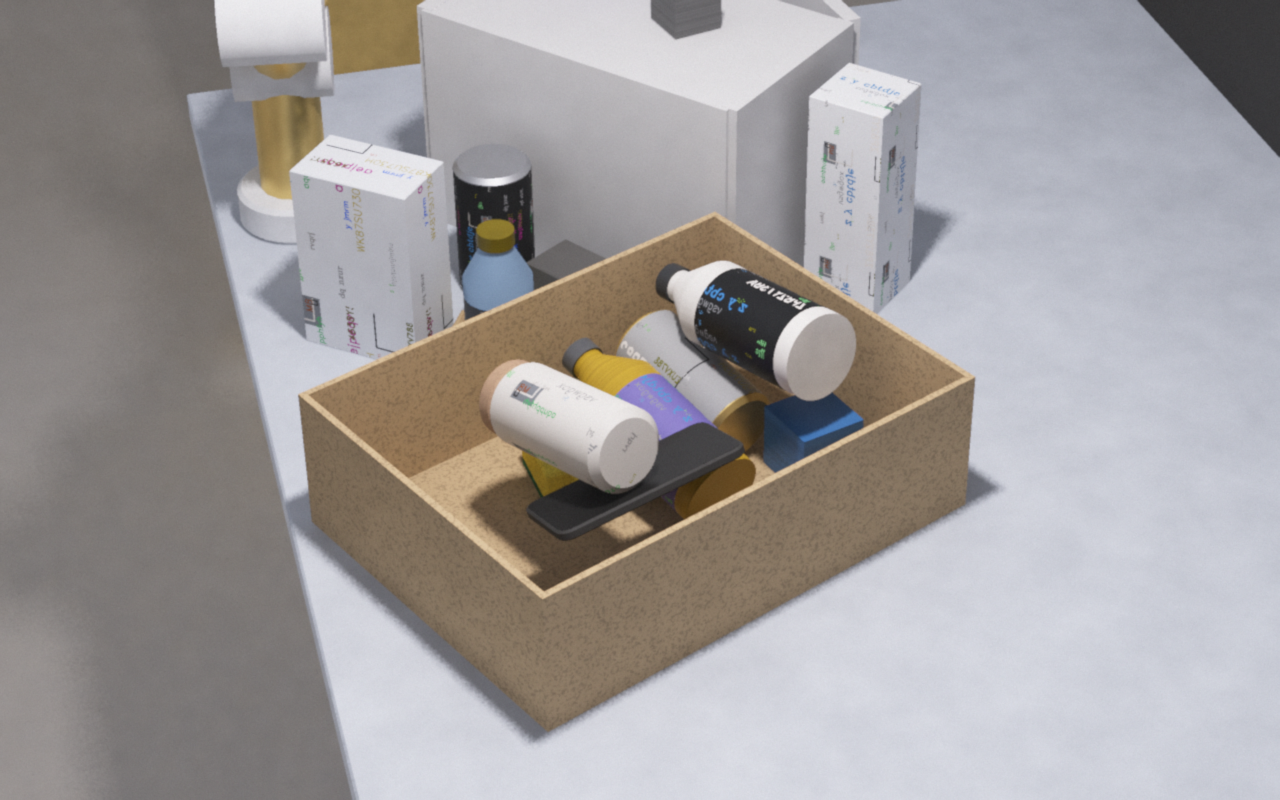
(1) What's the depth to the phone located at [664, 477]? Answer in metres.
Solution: The depth is 1.83 metres.
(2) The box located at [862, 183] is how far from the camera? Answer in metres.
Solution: Close to 2.12 metres.
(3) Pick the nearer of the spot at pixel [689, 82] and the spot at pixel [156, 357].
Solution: The spot at pixel [689, 82] is nearer.
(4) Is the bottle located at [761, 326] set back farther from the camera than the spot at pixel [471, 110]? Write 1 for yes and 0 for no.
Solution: 0
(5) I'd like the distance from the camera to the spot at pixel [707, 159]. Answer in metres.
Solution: It's roughly 2.09 metres from the lens.
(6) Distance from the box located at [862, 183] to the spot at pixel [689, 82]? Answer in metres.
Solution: About 0.16 metres, straight-line.
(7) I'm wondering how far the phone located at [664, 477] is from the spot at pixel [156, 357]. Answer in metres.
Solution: Just about 2.10 metres.
